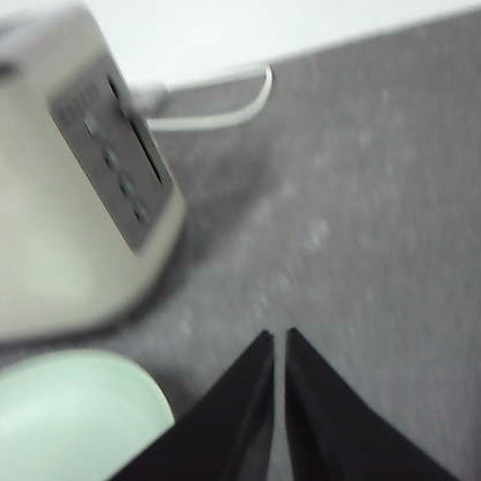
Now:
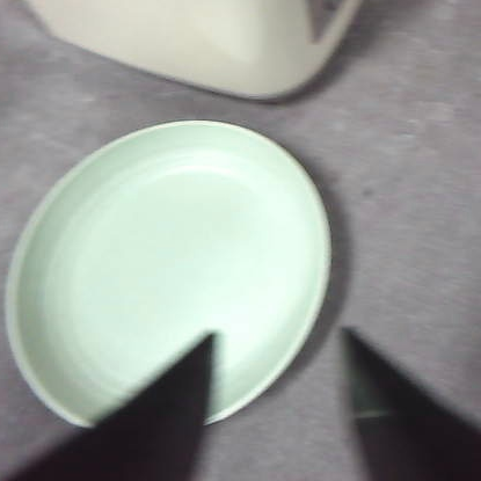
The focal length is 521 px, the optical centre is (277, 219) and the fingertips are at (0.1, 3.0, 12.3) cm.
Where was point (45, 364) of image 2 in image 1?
out of view
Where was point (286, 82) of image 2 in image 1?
[118, 297]
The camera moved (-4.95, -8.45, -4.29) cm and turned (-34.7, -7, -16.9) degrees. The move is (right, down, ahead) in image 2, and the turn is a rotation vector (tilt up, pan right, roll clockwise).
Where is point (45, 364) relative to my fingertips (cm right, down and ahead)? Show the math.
Match in image 1: out of view, so can't triangulate
Depth ≈ 31.2 cm
Right of the camera ≈ -13.7 cm
Down from the camera ≈ 8.6 cm
Offset = (right, down, depth) - fingertips = (-13.7, 8.6, 31.2) - (0.1, 3.0, 12.3) = (-13.8, 5.6, 18.9) cm
Is that point where the fingertips would close? no
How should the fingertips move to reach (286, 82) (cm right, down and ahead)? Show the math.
Match in image 1: (118, 297)
Lens distortion: small
With the camera's turn undone = (118, 297) rotated by (34.7, 7, 16.9) degrees = (204, -78)
Parallax in y = -78 - 82 = -160 px
Pixels from centre = -78 - 219 = -297 px
Depth = (focal length · move down - pixels from centre · move ahead) / parallax = (521 · (-8.45) - (-297) · (-4.29)) / (-160) = (-4402.45 - 1274.13) / (-160) = -5676.58 / (-160) = 35.5 cm
Right of the camera = (x - centre x) · depth / focal length = (286 - 277) · 35.5 / 521 = 0.6 cm
Down from the camera = (y - centre y) · depth / focal length = (82 - 219) · 35.5 / 521 = -9.3 cm
Offset = (right, down, depth) - fingertips = (0.6, -9.3, 35.5) - (0.1, 3.0, 12.3) = (0.5, -12.3, 23.2) cm
Is that point where the fingertips would close? no
